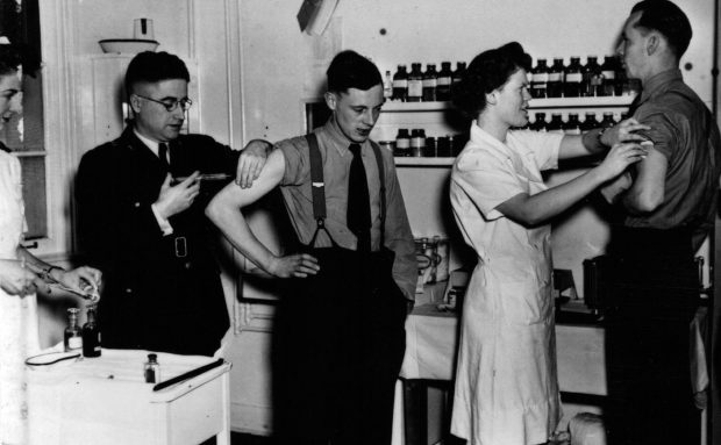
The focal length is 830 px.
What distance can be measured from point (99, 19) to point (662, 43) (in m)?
3.04

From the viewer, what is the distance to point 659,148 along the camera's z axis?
9.69ft

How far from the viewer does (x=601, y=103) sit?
13.4ft

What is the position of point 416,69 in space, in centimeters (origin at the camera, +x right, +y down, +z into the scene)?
(32, -88, 472)

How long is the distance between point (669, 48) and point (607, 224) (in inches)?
56.8

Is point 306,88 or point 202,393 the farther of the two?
point 306,88

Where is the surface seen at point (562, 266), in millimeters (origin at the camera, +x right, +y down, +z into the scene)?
(1112, 244, 4559)

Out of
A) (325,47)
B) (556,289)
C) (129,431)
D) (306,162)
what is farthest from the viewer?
(325,47)

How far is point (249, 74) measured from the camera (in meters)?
5.22

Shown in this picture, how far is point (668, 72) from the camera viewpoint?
10.5 feet

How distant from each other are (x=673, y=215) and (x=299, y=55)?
2.70 metres

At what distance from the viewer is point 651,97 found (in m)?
3.20

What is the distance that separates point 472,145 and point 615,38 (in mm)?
1544

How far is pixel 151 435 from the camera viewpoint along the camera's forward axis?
2629 millimetres

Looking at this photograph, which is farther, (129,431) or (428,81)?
(428,81)

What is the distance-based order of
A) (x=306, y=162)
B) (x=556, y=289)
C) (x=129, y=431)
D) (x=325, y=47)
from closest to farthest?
(x=129, y=431) → (x=306, y=162) → (x=556, y=289) → (x=325, y=47)

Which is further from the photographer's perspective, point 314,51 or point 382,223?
point 314,51

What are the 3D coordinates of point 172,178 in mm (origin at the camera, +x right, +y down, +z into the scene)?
(-799, -188, 3521)

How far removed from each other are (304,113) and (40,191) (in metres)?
1.60

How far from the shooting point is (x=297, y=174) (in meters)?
3.38

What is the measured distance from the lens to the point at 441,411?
4.50 meters

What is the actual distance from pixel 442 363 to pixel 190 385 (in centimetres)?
155

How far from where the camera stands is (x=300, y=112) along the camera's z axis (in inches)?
200
